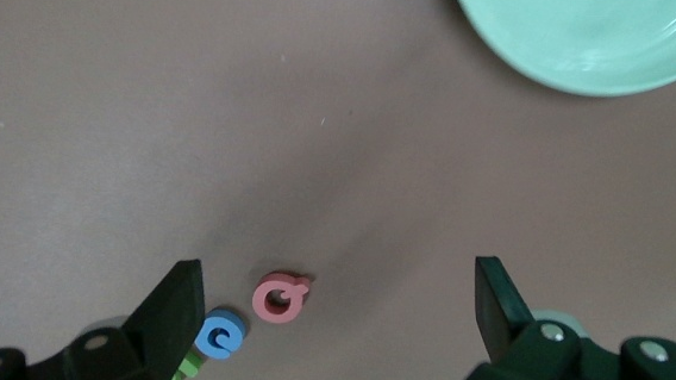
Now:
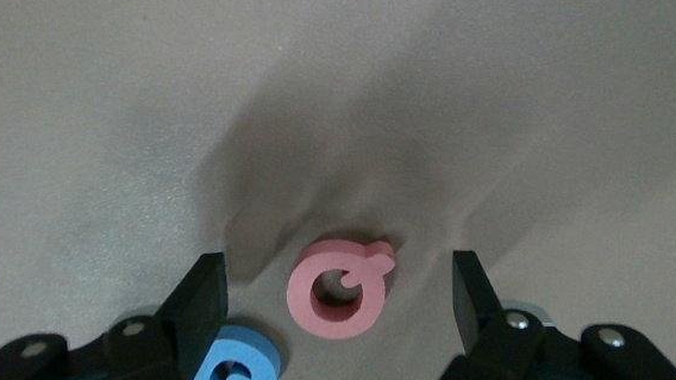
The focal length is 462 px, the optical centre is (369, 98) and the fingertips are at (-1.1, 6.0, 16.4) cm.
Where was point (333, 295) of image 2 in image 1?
[276, 301]
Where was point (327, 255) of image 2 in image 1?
[275, 282]
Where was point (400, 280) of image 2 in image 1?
[311, 298]
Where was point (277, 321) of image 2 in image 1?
[246, 310]
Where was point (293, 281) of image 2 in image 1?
[256, 292]
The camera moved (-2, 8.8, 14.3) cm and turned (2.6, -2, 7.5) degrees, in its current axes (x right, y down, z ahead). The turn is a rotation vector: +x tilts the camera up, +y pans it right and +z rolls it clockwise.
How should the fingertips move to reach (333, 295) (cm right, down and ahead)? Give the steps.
Match in image 1: (276, 301)
Lens distortion: small, but the parallax is too slight for a reliable depth
Depth ~ 16.1 cm
Right of the camera = (x - centre x) * depth / focal length = (333 - 369) * 16.1 / 462 = -1.3 cm
Down from the camera = (y - centre y) * depth / focal length = (295 - 98) * 16.1 / 462 = 6.9 cm
From the fingertips = (right, down, depth) - fingertips = (-1.3, 6.9, 16.1) - (-1.1, 6.0, 16.4) = (-0.2, 0.9, -0.3) cm
Is that point where the fingertips would close? yes
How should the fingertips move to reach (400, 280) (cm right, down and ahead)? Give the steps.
Match in image 1: (311, 298)
Lens distortion: small
Without the rotation = (311, 298) rotated by (-2.6, 2, -7.5) degrees = (355, 328)
Disparity in y = 328 - 280 = 48 px
Pixels from centre = 328 - 98 = 230 px
Depth = (focal length * move down - pixels from centre * move ahead) / disparity = (462 * 8.8 - 230 * 14.3) / 48 = (4065.6 - 3289) / 48 = 776.6 / 48 = 16.2 cm
Right of the camera = (x - centre x) * depth / focal length = (400 - 369) * 16.2 / 462 = 1.1 cm
Down from the camera = (y - centre y) * depth / focal length = (280 - 98) * 16.2 / 462 = 6.4 cm
From the fingertips = (right, down, depth) - fingertips = (1.1, 6.4, 16.2) - (-1.1, 6.0, 16.4) = (2.2, 0.4, -0.2) cm
Is that point where the fingertips would close? maybe
